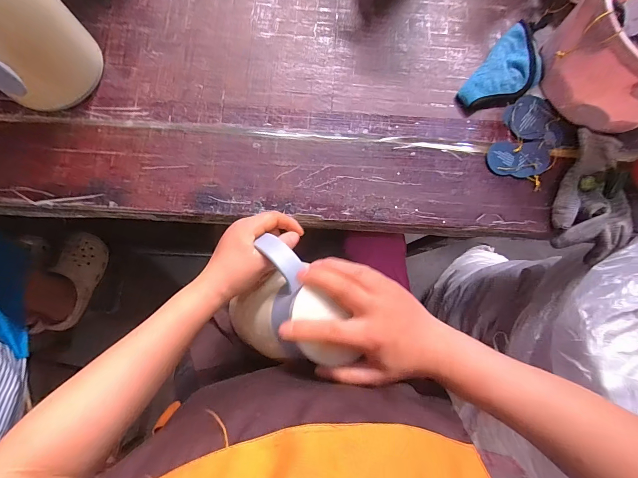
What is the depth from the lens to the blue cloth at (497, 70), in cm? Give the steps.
Edge pixels: (462, 113), (535, 40)
Physical size across the view ≈ 15.9 cm
Size in the image = √((535 − 462)² + (113 − 40)²) = 103 px
Focal length ≈ 320 px
Depth = focal length × physical size / size in the image = 320 × 15.9 / 103 = 49.4 cm
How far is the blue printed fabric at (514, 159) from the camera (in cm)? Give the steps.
Edge pixels: (485, 160), (551, 159)
Physical size across the view ≈ 9.9 cm
Size in the image = √((551 − 485)² + (160 − 159)²) = 66 px
Depth = focal length × physical size / size in the image = 320 × 9.9 / 66 = 48.0 cm
